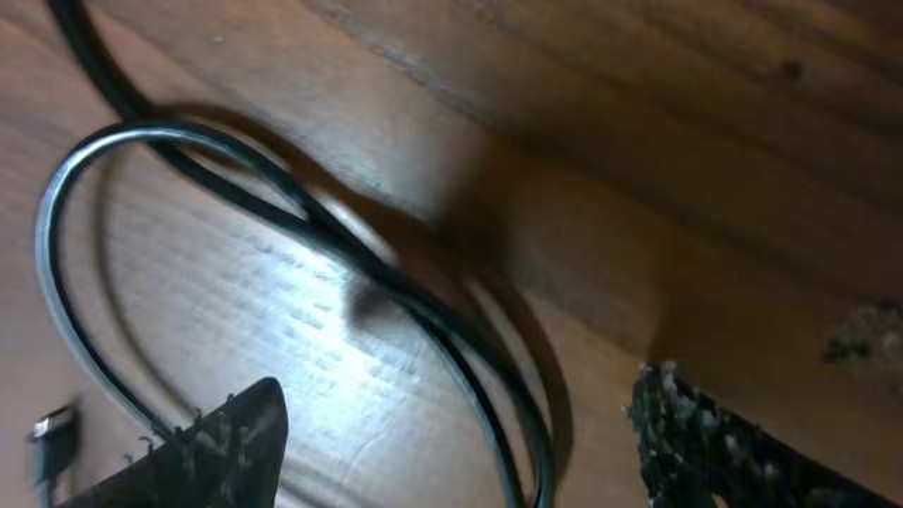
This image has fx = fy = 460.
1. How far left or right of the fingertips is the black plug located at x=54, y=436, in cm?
That's 12.6 cm left.
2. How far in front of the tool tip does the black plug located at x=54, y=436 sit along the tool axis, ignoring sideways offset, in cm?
Roughly 3.5 cm ahead of the tips.
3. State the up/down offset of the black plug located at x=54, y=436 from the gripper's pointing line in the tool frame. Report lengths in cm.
You need 4.3 cm down.
